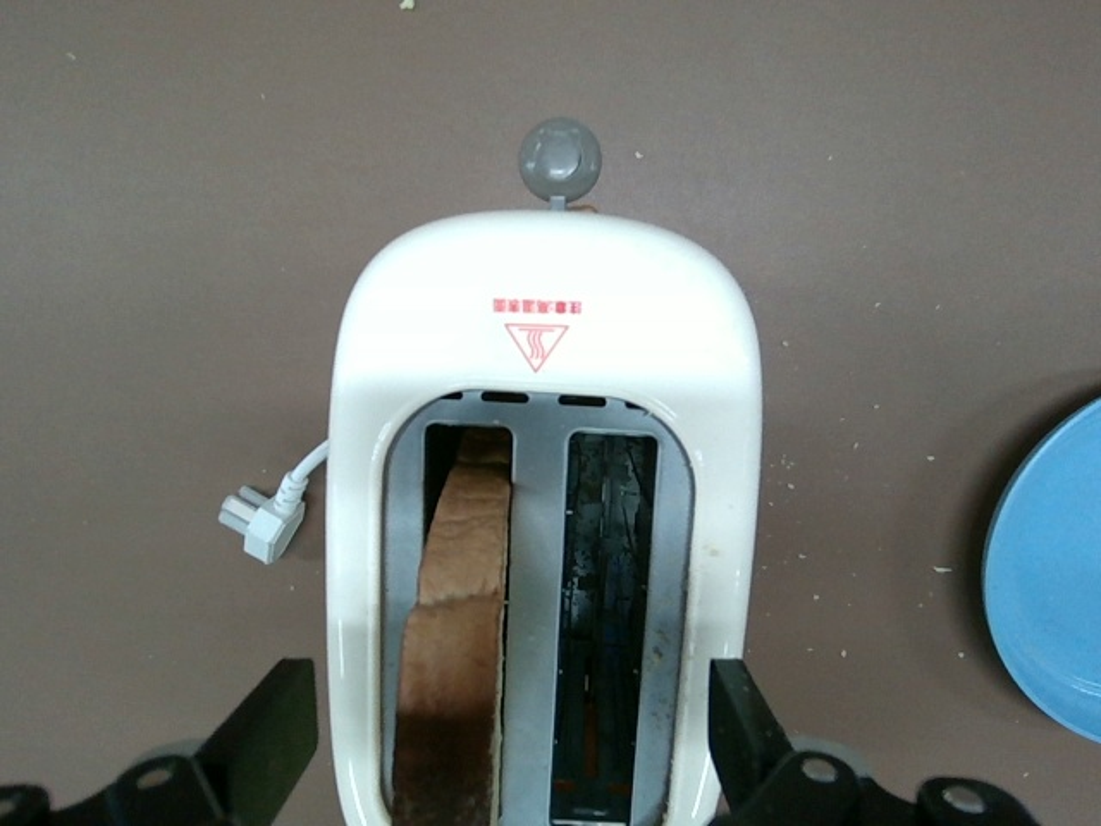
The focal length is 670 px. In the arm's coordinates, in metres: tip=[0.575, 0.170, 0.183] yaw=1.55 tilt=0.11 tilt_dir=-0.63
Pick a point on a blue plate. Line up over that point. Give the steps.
Blue plate: pixel (1041, 567)
Where the gripper would land: (514, 672)
Offset right in the picture ≈ 0.249 m
Offset up in the picture ≈ -0.050 m, after correcting for the viewing angle (in raw pixels, the point is above the landing spot)
Picture right, in the arm's axes = (cos(yaw), sin(yaw)) = (cos(1.55), sin(1.55)) = (0.021, 1.000)
Picture up, in the arm's axes = (-sin(yaw), cos(yaw)) = (-1.000, 0.021)
Move = offset right × picture right + offset up × picture up = 0.249 × (0.021, 1.000) + (-0.050) × (-1.000, 0.021) = (0.055, 0.248) m
Target = tip + move = (0.575, 0.170) + (0.055, 0.248) = (0.630, 0.418) m
Length of the move = √(0.055² + 0.248²) = 0.254 m
Lined up already (within 0.02 m)? 0.254 ≥ 0.02, so no
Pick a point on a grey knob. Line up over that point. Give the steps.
Grey knob: pixel (559, 150)
Where the gripper would land: (514, 672)
Offset right in the picture ≈ 0.011 m
Offset up in the picture ≈ 0.133 m
Picture right, in the arm's axes = (cos(yaw), sin(yaw)) = (cos(1.55), sin(1.55)) = (0.021, 1.000)
Picture up, in the arm's axes = (-sin(yaw), cos(yaw)) = (-1.000, 0.021)
Move = offset right × picture right + offset up × picture up = 0.011 × (0.021, 1.000) + 0.133 × (-1.000, 0.021) = (-0.133, 0.014) m
Target = tip + move = (0.575, 0.170) + (-0.133, 0.014) = (0.442, 0.184) m
Length of the move = √((-0.133)² + 0.014²) = 0.134 m
Lined up already (within 0.02 m)? 0.134 ≥ 0.02, so no
